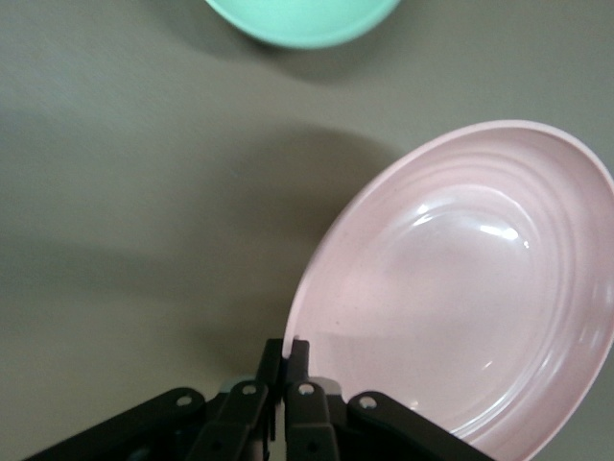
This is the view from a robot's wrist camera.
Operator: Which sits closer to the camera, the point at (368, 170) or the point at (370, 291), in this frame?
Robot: the point at (370, 291)
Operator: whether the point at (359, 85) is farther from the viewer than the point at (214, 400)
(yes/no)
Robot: yes
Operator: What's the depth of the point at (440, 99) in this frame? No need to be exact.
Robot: approx. 262 millimetres
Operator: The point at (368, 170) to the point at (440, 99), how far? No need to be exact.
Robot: approx. 72 millimetres
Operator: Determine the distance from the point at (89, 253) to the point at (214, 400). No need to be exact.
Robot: approx. 174 millimetres
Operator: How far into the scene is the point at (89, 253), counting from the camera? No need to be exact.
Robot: approx. 245 millimetres
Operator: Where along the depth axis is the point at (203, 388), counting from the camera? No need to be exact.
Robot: approx. 279 millimetres
